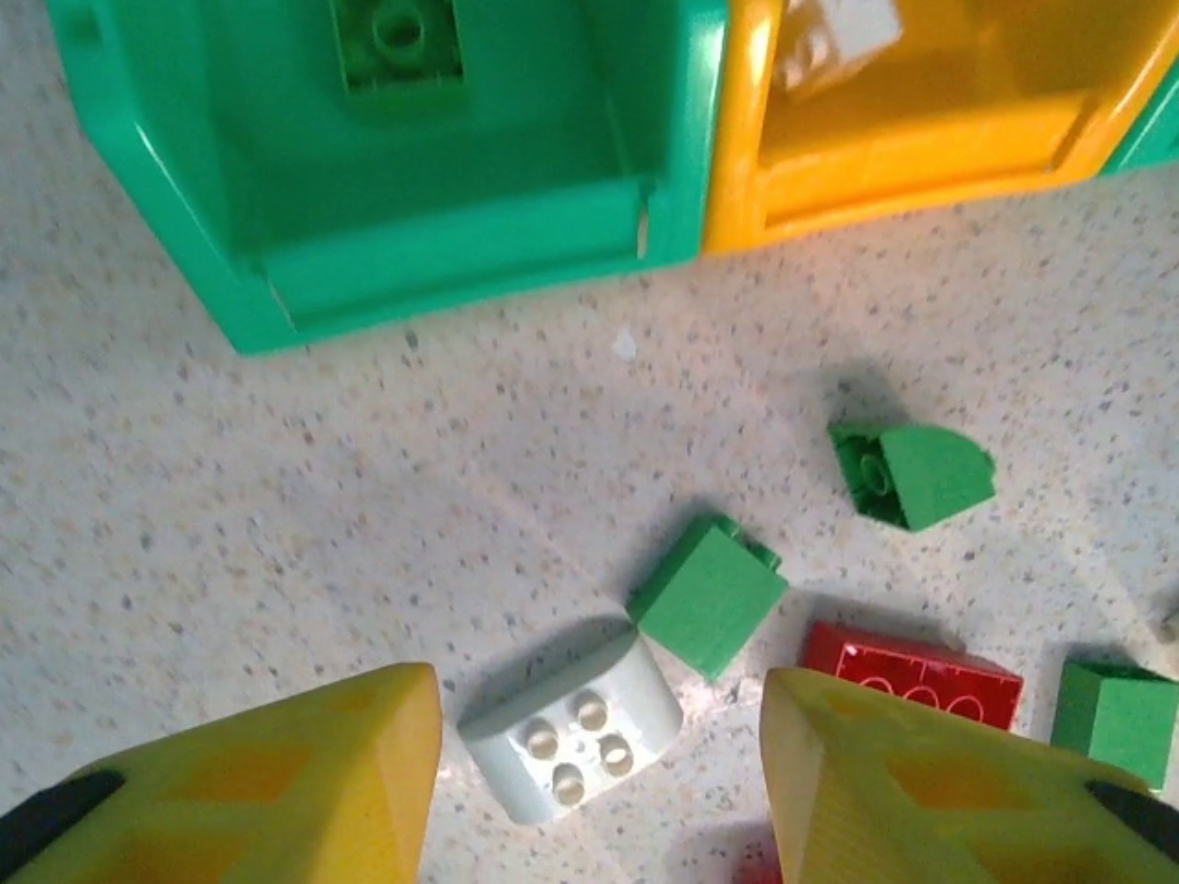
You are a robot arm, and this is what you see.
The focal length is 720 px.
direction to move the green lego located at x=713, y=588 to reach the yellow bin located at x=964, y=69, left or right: right
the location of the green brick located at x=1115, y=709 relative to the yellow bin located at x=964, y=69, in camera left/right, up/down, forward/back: 5.9 cm to the right, 20.7 cm down and 1.5 cm forward
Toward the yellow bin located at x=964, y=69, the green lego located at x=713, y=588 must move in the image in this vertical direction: up.
